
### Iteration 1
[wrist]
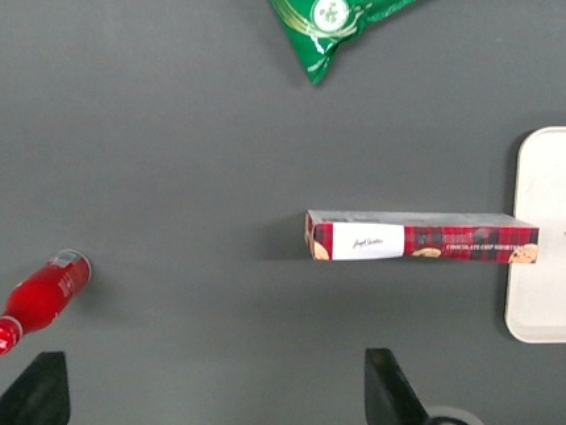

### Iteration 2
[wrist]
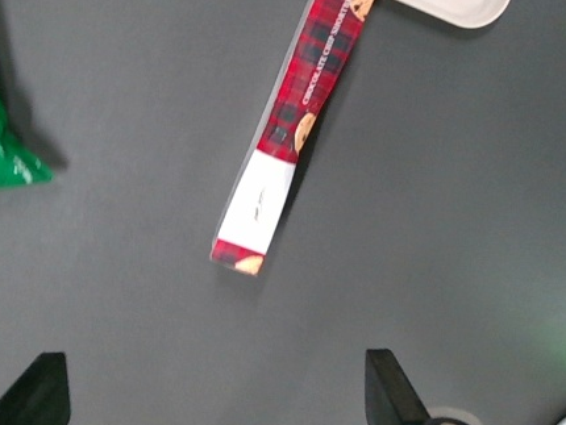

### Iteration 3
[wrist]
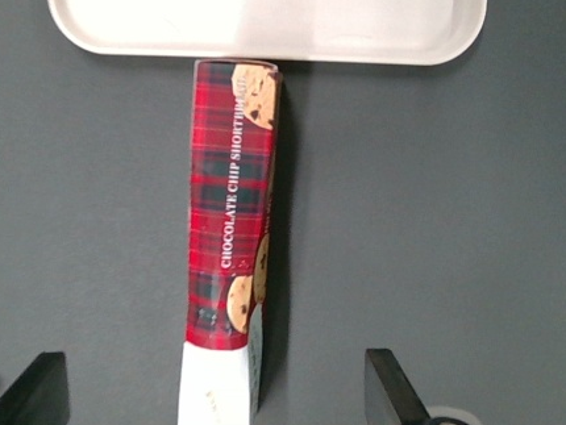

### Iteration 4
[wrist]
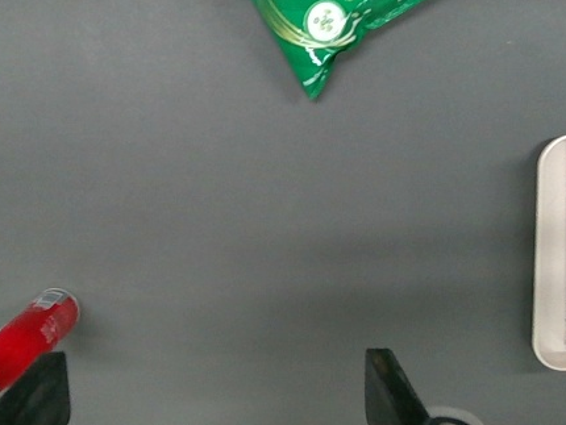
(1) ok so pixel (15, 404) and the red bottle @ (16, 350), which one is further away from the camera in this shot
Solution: the red bottle @ (16, 350)
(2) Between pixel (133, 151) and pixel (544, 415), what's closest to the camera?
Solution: pixel (133, 151)
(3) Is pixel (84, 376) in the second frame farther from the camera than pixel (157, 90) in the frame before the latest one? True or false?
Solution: true
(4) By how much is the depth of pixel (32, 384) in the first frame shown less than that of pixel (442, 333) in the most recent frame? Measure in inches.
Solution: 18 in
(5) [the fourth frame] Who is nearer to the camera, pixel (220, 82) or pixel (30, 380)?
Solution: pixel (30, 380)
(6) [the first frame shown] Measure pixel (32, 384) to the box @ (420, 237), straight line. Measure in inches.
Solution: about 18 in
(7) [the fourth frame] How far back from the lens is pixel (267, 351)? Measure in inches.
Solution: about 23 in
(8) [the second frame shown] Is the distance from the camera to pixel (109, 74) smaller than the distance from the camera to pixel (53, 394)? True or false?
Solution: false
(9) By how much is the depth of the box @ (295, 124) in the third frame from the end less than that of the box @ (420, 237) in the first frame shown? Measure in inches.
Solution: 7 in
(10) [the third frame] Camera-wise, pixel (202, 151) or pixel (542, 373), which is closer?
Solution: pixel (202, 151)
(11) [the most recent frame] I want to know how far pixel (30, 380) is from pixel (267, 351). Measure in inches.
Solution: about 19 in
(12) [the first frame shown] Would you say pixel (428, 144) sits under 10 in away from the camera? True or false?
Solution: false
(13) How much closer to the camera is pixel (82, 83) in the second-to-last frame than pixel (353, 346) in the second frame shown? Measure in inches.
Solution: 8 in
